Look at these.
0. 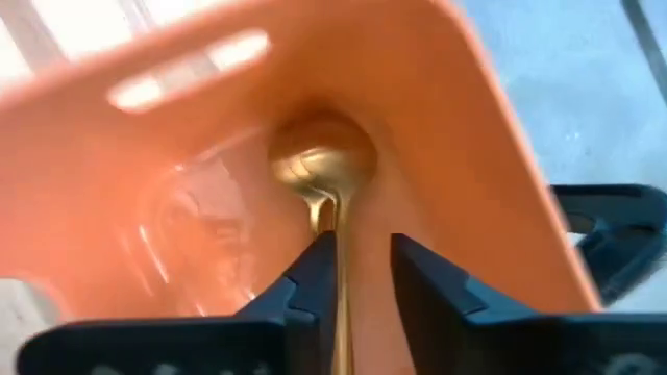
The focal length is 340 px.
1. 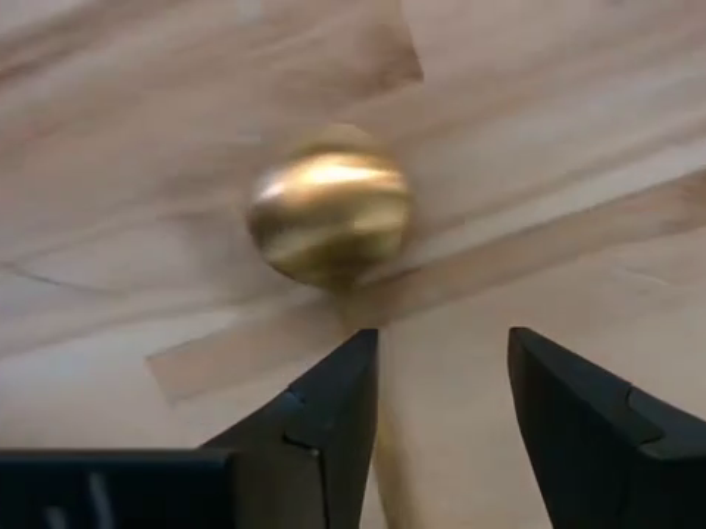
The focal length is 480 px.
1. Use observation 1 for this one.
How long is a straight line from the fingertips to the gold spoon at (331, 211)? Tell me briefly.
About 4.2 centimetres.
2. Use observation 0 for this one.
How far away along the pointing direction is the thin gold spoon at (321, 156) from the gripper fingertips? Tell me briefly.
3.4 centimetres ahead.
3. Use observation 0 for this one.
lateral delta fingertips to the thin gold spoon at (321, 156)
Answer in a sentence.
It's 1.8 centimetres to the left.
